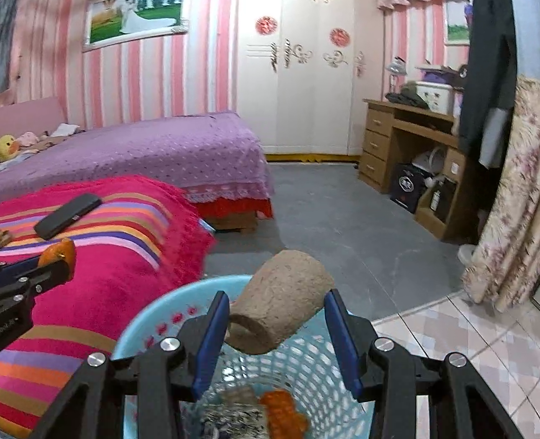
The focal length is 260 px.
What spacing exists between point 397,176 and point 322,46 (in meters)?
1.51

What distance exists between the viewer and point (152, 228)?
17.07 inches

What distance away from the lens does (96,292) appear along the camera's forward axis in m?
0.25

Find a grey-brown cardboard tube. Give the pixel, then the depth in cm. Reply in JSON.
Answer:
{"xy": [279, 304], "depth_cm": 11.7}

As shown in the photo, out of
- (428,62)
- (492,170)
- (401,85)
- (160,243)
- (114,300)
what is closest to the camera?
(114,300)

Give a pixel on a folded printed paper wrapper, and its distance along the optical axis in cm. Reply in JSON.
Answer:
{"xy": [233, 431], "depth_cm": 26.4}

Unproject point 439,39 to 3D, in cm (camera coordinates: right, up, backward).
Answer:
(147.3, 160.9, -148.2)

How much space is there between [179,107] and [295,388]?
3.04 meters

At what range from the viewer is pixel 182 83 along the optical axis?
256.9 centimetres

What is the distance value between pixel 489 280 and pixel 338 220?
3.106ft

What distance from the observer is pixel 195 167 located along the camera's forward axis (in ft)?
3.56

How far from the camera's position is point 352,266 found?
113.2 cm

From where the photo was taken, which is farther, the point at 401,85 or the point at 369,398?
the point at 401,85

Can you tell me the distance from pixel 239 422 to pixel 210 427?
0.04 meters

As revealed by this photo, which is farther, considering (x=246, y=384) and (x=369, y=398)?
(x=246, y=384)

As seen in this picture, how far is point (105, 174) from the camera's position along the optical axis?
39.27 inches

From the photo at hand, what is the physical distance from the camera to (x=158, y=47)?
2282 millimetres

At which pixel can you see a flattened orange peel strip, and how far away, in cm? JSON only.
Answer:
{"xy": [284, 427], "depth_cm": 30.0}

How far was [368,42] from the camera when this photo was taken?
2161 millimetres

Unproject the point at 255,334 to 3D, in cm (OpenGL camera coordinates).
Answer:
(-0.7, -5.3, -11.0)
